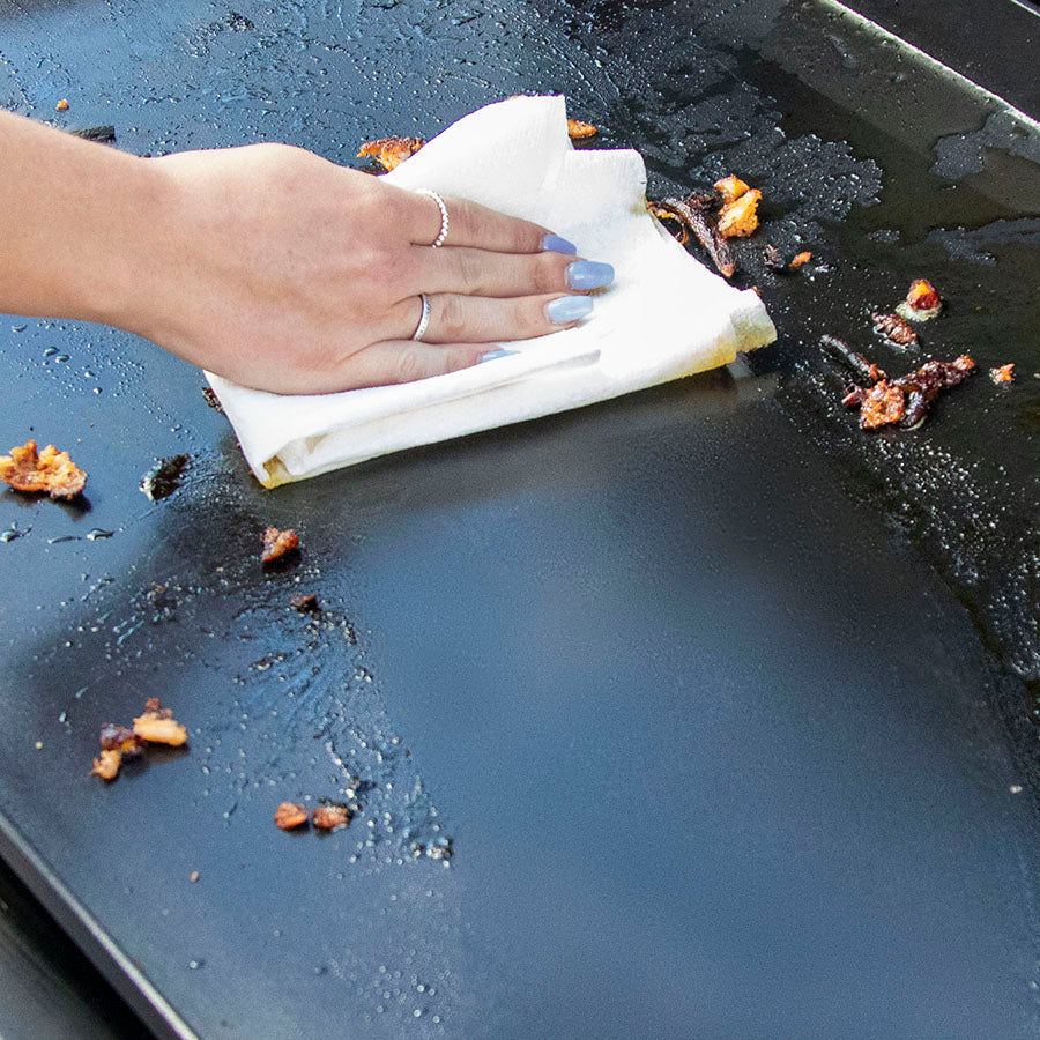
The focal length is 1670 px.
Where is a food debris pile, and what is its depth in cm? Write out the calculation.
Position in the image: (899, 390)
Endpoints: (846, 387), (970, 374)
Size in pixels = √((970 − 846)² + (387 − 374)²) = 125 px
Physical size ≈ 4.8 cm
Distance from the camera = focal length × physical size ÷ size in pixels = 1670 × 4.8 ÷ 125 = 64.1 cm
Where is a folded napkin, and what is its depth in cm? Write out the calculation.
Position in the image: (554, 365)
Endpoints: (249, 462), (660, 227)
Size in pixels = √((660 − 249)² + (462 − 227)²) = 473 px
Physical size ≈ 18.5 cm
Distance from the camera = focal length × physical size ÷ size in pixels = 1670 × 18.5 ÷ 473 = 65.3 cm
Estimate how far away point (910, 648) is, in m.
0.575
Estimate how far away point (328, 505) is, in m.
0.614
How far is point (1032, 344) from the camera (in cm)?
66.6
